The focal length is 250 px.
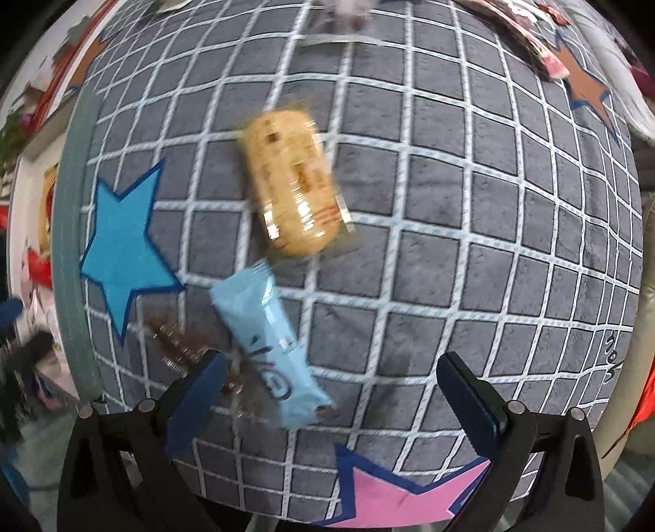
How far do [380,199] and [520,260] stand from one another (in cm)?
8.9

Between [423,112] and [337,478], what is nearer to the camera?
[423,112]

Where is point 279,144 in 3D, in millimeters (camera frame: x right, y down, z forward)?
(-24, -66, 110)

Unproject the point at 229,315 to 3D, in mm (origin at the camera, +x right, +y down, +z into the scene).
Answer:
(-52, 19, 125)

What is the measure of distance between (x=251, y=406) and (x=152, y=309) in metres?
0.089

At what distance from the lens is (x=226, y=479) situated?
146 millimetres

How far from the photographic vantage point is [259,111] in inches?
4.64

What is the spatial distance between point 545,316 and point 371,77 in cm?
18.1

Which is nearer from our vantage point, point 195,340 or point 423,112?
point 423,112

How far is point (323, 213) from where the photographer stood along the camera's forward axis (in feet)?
0.368

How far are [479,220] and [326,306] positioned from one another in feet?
0.305

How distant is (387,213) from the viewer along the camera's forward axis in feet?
0.391

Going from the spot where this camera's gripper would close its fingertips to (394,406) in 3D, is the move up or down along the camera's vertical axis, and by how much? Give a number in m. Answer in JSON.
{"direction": "down", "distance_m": 0.036}

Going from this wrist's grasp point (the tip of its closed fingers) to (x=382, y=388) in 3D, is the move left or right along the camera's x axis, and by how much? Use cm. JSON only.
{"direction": "right", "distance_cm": 2.8}

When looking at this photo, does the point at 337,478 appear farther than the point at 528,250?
Yes

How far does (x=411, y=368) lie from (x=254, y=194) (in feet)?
0.407

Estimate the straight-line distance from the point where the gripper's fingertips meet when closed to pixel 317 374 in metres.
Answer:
0.016

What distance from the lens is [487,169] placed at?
113mm

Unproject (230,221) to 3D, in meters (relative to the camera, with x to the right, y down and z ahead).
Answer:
(-0.052, -0.031, 0.126)

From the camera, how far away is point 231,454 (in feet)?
0.466

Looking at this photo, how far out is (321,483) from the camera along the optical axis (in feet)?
0.453

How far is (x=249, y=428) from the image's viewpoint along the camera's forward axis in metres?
0.138

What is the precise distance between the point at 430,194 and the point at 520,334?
0.326 ft

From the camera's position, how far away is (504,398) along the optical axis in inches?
4.82

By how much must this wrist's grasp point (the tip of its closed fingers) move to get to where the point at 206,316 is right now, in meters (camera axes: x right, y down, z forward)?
(-0.071, -0.016, 0.003)
